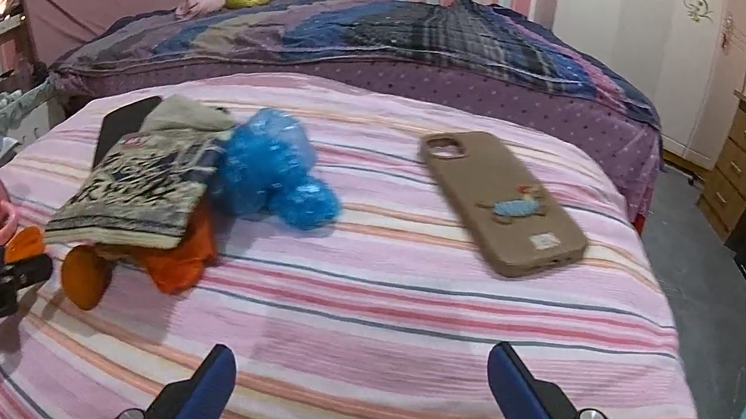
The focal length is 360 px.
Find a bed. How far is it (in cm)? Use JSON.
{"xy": [359, 34], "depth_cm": 75.3}
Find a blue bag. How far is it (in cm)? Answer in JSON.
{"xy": [271, 174], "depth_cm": 19.7}
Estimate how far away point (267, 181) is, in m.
0.198
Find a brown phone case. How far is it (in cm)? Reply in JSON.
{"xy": [503, 202], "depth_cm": 21.9}
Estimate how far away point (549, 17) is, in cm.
159.8
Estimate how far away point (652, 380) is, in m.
0.128
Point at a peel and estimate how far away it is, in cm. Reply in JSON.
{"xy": [179, 261], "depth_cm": 17.0}
